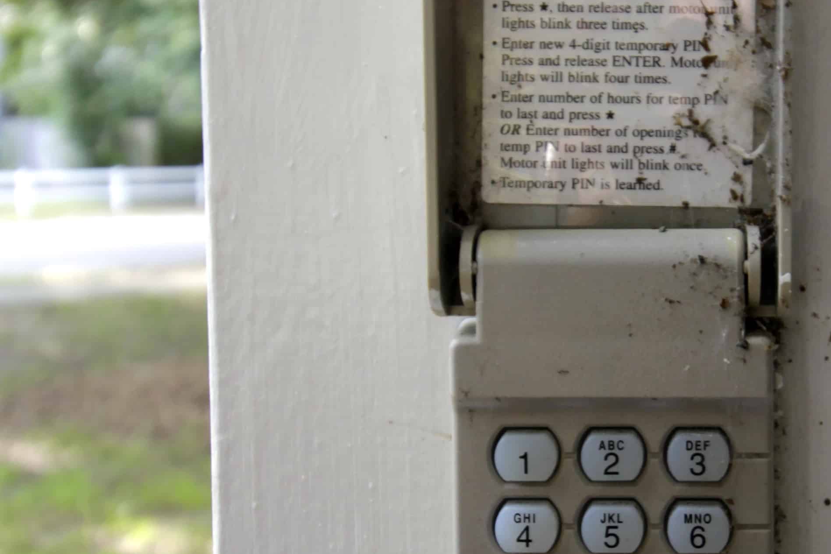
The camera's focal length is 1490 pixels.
depth of the hinge of keypad cover - 8.5 inches
the hinge of keypad cover length estimate - 1.8 inches
